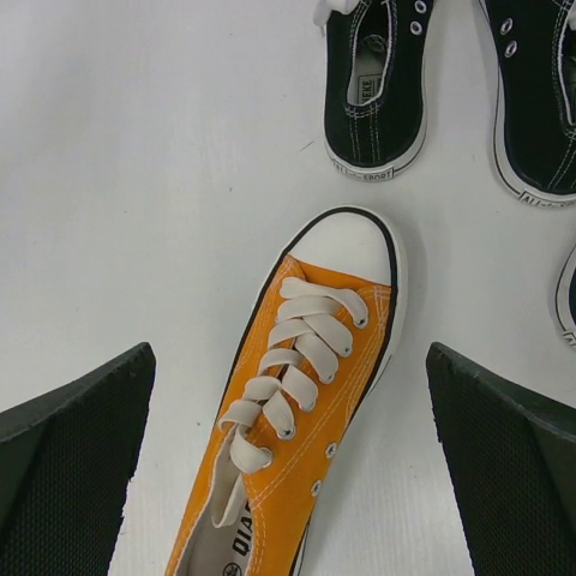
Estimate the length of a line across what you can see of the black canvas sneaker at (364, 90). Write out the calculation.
True span ≈ 5.9 cm
Endpoints: (327, 90), (424, 90)
Span in the image = 424 - 327 = 97 px
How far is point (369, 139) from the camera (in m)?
0.258
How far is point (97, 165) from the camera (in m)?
0.374
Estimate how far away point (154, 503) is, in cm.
29.2
